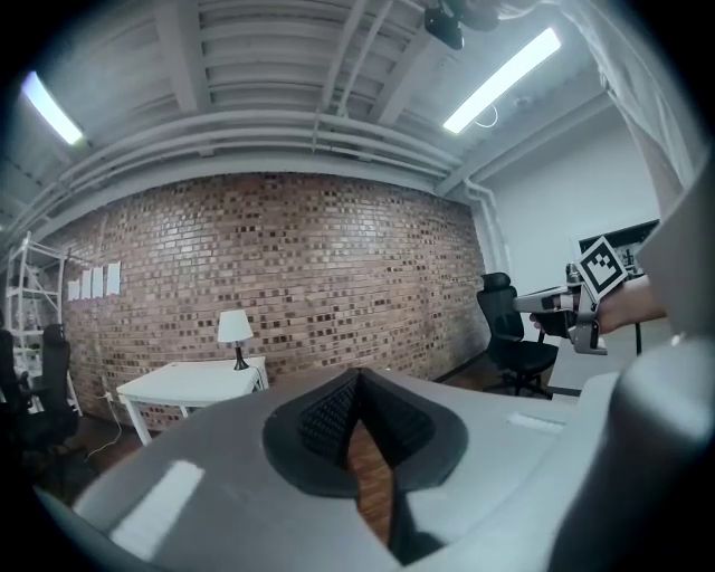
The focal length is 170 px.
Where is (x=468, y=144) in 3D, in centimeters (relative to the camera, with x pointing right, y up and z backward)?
(152.2, 193.4, -162.8)

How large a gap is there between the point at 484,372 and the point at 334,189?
8.741ft

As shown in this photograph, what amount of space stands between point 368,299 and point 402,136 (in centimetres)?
160.4

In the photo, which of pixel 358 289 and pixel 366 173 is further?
pixel 366 173

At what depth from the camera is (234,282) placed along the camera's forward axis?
1127 mm

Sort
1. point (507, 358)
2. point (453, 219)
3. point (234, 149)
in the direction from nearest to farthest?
1. point (507, 358)
2. point (234, 149)
3. point (453, 219)

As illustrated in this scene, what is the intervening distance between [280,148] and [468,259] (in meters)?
2.651

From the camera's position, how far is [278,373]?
116.0 cm

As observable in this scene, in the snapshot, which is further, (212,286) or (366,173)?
(366,173)

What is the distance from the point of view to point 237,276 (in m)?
1.141

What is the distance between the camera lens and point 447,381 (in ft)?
5.503

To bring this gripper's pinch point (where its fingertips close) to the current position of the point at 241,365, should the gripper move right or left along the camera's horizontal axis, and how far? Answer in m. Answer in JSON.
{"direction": "left", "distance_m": 0.712}

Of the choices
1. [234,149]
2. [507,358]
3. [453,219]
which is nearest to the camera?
[507,358]

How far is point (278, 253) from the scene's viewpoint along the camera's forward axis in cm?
127.2

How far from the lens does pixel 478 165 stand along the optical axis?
1.434 m

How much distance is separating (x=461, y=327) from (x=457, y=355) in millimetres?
356

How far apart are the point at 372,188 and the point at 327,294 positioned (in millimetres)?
1242

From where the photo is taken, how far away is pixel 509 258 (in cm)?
170.7

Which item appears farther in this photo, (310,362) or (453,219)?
(453,219)

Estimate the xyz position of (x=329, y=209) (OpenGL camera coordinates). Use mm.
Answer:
(-255, 715, -1468)

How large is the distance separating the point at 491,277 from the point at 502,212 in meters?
1.245

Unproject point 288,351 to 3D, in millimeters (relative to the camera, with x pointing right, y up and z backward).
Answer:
(-527, -505, -1212)

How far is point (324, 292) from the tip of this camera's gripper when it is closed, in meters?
1.287

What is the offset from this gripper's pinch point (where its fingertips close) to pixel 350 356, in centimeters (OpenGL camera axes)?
(-6.2, -54.9, -126.6)

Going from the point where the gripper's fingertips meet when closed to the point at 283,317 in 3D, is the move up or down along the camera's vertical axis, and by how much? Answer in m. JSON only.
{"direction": "down", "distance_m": 0.188}

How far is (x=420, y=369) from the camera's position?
5.296ft

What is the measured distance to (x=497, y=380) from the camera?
1378mm
